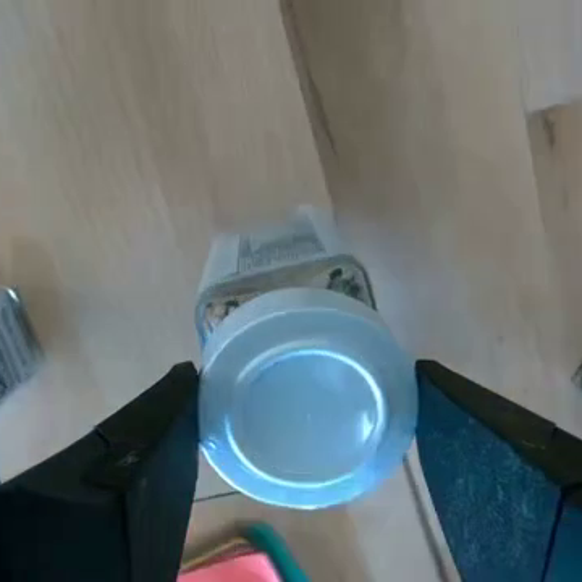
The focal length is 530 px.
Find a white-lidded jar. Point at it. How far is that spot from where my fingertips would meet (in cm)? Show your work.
Where the fingertips would meet: pixel (312, 386), depth ≈ 11.0 cm
White-lidded jar: pixel (309, 387), depth ≈ 9.5 cm
Ahead = object depth − fingertip depth = 9.5 − 11.0 = -1.5 cm
Right of the fingertips ≈ -0.2 cm
Down from the fingertips ≈ -0.2 cm
Distance = √(ahead² + right² + down²) = √((-1.5)² + (-0.2)² + (-0.2)²) = 1.5 cm
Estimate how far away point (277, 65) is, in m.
0.200
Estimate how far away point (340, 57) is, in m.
0.239
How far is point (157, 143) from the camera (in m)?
0.212
